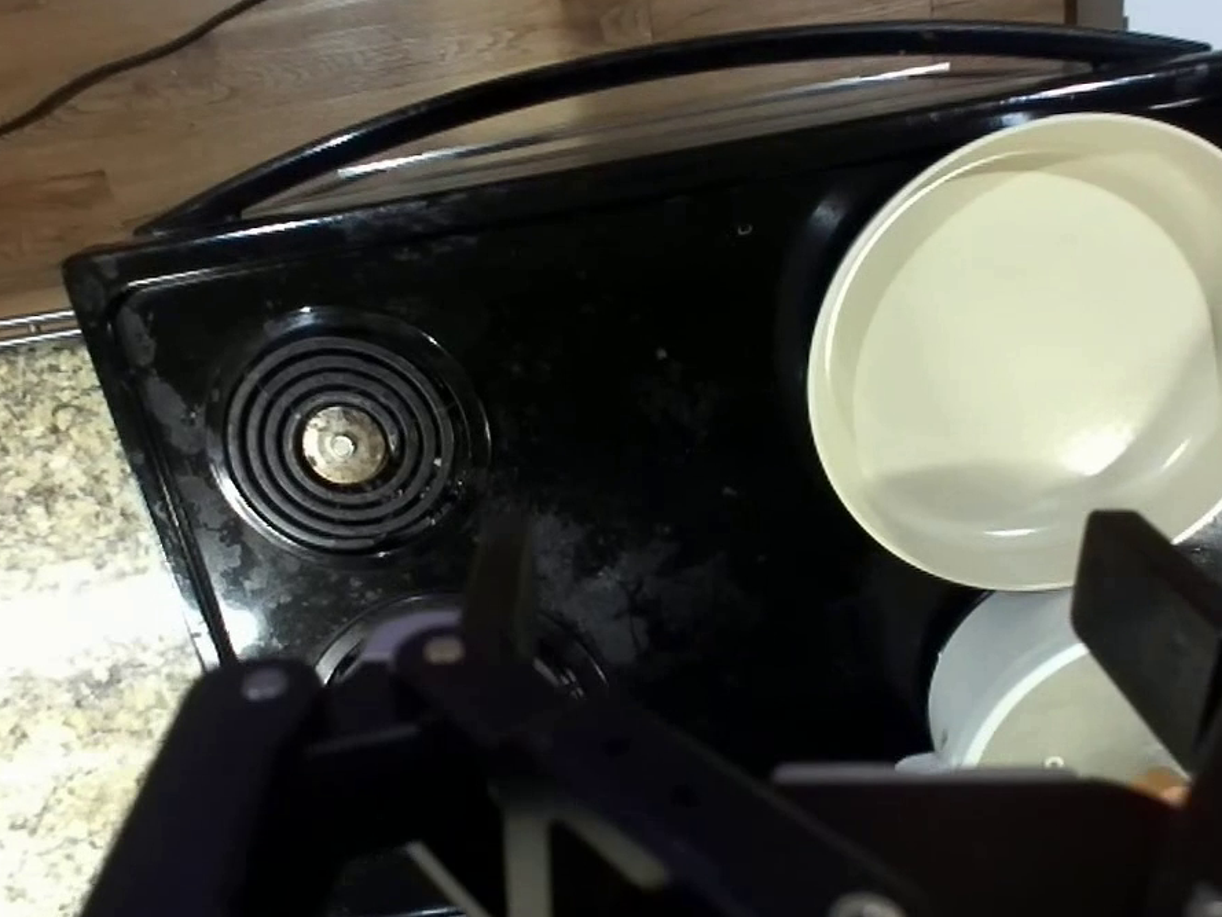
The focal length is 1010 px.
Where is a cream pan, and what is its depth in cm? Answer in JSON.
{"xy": [1045, 359], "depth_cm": 66.4}
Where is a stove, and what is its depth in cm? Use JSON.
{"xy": [676, 415], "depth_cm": 68.2}
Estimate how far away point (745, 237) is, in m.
0.639
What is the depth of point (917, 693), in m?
0.765
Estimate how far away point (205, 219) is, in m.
0.666
